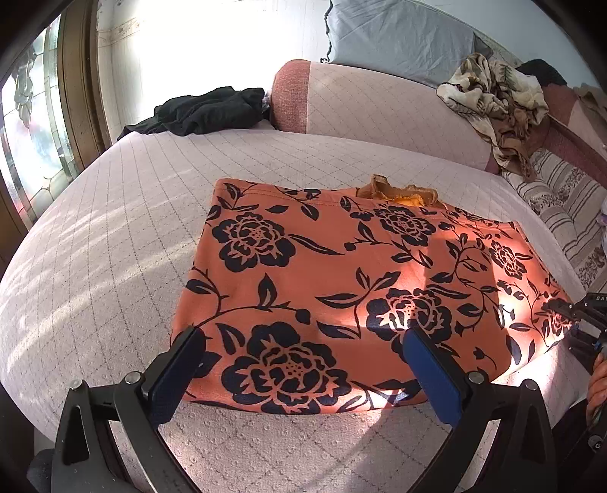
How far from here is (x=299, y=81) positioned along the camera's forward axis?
502 millimetres

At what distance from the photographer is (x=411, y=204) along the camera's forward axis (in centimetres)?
31.4

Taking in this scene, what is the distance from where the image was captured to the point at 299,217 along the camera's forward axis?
246 mm

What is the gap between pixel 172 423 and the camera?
4.44 inches

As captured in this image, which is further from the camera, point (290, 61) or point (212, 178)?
point (290, 61)

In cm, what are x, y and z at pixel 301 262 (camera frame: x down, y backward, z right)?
(0.4, -19.7, -0.2)

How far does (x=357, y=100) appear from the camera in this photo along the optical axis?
512 millimetres

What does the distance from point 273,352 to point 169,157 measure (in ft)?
1.511

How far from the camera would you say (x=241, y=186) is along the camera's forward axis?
260mm

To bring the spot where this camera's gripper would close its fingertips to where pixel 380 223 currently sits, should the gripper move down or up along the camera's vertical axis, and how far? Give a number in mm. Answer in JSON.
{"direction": "up", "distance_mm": 75}

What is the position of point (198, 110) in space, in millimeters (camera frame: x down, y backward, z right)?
(-368, -447, -259)

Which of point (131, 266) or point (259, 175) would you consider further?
point (259, 175)

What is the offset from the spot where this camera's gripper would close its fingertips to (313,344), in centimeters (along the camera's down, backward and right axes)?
(2.3, -1.9, 0.8)

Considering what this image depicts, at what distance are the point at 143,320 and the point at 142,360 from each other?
0.123 feet

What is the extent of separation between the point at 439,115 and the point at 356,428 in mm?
767

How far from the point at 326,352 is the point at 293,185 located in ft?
0.850

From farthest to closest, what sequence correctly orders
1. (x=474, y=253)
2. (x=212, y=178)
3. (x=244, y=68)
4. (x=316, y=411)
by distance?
(x=244, y=68) → (x=212, y=178) → (x=474, y=253) → (x=316, y=411)

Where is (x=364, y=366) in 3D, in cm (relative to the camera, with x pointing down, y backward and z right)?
(7.1, -13.8, 4.1)

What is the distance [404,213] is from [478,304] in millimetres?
148

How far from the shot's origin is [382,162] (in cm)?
43.7

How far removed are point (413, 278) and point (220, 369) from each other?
17.6 cm

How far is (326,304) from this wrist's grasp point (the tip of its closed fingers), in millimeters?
45

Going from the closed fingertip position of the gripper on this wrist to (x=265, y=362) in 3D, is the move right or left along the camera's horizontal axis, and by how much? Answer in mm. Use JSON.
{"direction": "left", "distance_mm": 24}

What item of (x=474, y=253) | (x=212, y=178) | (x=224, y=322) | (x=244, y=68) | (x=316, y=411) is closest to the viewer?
(x=316, y=411)

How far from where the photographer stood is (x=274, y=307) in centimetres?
16.5

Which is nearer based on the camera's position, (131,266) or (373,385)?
(373,385)

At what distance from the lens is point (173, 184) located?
1.049 feet
